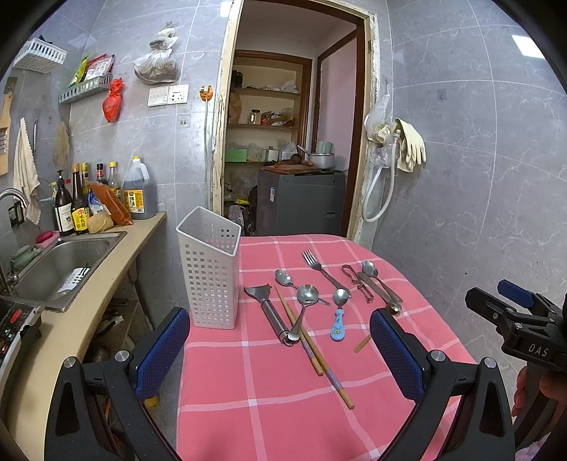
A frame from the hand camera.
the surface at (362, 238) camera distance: 1.15 metres
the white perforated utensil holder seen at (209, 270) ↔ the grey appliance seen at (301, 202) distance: 1.17 metres
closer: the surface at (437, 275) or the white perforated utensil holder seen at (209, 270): The white perforated utensil holder seen at (209, 270)
